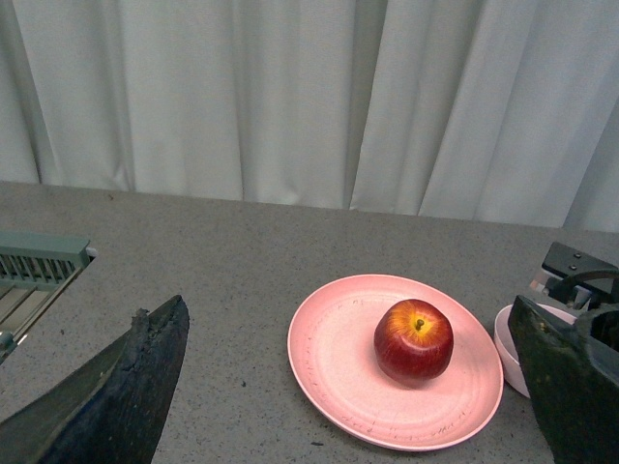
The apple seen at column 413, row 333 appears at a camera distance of 0.370 metres.
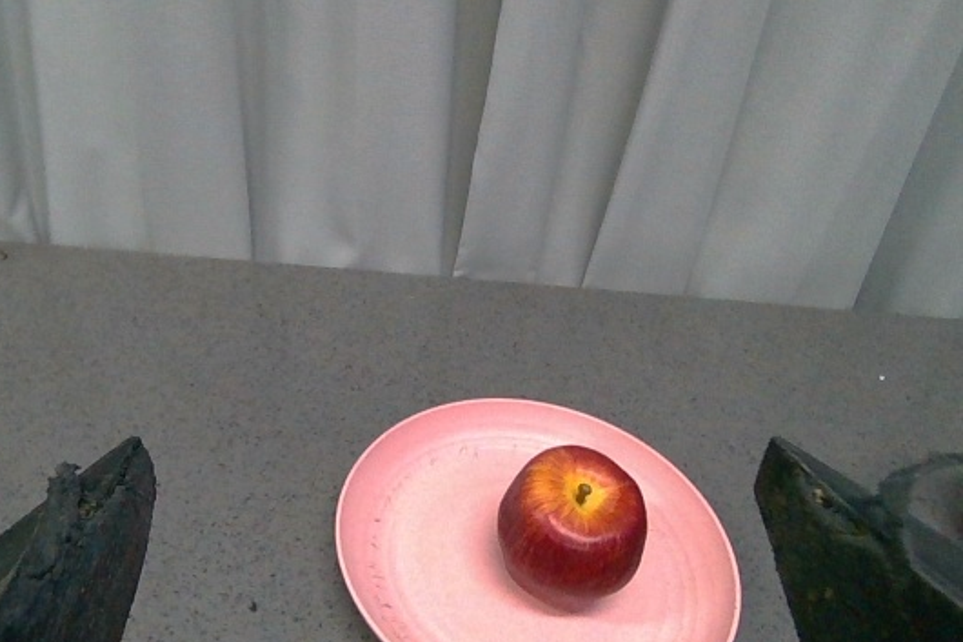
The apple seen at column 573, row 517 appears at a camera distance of 0.369 metres.
